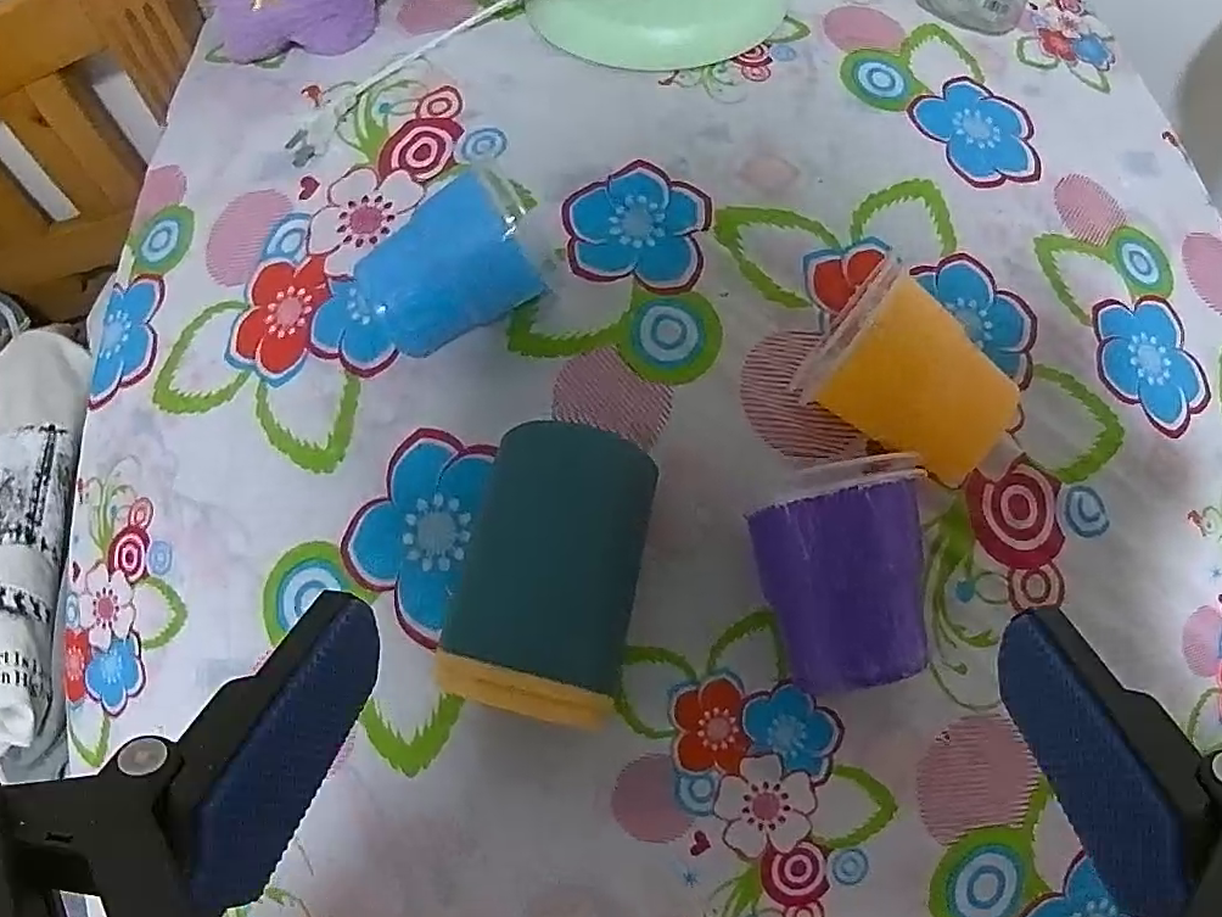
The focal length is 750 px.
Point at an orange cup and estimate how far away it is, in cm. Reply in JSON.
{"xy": [915, 382], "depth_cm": 28.3}
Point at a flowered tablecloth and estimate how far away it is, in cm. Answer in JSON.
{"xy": [629, 876], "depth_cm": 25.0}
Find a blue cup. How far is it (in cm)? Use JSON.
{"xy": [447, 279], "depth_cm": 30.1}
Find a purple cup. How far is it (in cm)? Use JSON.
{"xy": [842, 583], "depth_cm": 24.6}
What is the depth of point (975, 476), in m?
0.324
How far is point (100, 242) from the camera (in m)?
0.605
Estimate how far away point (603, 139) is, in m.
0.401
